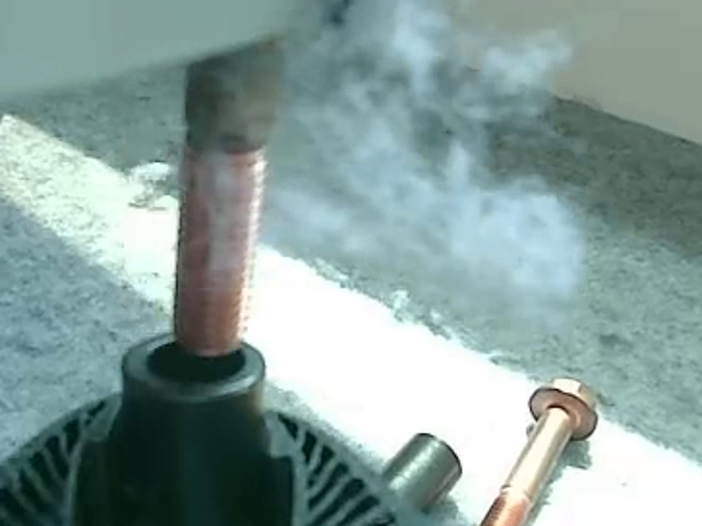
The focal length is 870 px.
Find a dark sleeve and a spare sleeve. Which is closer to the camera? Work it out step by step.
Dark sleeve: at (192, 499), depth ≈ 11.0 cm
Spare sleeve: at (420, 470), depth ≈ 23.4 cm
Comparison: 11.0 < 23.4
Answer: dark sleeve
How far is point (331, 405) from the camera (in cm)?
27.2
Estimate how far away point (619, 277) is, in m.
0.332
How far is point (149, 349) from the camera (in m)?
0.112
